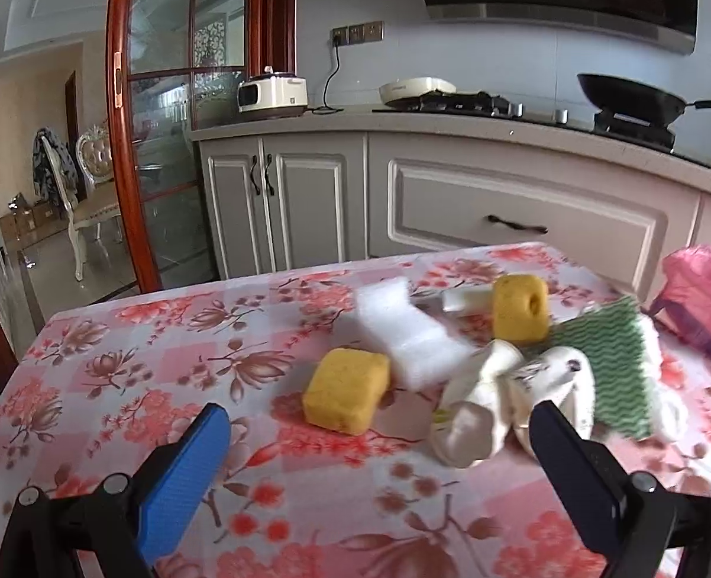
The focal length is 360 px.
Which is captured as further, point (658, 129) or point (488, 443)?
point (658, 129)

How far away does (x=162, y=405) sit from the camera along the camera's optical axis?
0.27 meters

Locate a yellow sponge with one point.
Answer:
(346, 398)

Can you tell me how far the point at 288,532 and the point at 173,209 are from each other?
152.4 cm

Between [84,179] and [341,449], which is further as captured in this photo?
[84,179]

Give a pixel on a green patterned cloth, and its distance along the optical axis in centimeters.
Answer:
[610, 368], 22.2 centimeters

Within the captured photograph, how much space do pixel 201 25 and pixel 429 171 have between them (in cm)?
131.2

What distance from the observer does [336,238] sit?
1.01m

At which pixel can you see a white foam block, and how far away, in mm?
[406,330], 285 mm

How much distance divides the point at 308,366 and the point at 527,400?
18.5 cm

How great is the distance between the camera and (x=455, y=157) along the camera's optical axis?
71.3cm

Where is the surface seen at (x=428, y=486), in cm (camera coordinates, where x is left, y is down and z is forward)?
(-4.4, 12.4, 20.2)

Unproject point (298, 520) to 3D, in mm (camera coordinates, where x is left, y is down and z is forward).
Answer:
(36, 137, 184)

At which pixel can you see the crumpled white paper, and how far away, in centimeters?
[500, 407], 21.3 centimeters

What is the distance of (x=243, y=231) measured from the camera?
125.2cm

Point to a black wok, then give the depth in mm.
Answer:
[639,96], 549 mm

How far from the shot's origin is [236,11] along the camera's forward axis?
4.206 ft

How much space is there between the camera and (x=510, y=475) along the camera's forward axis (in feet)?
0.66

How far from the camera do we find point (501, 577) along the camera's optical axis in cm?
14.0

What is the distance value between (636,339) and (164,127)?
5.284 feet

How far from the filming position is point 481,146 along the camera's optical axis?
26.28 inches

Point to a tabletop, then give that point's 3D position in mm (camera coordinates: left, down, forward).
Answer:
(287, 555), at (41, 148, 163)

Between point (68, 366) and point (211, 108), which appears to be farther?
point (211, 108)
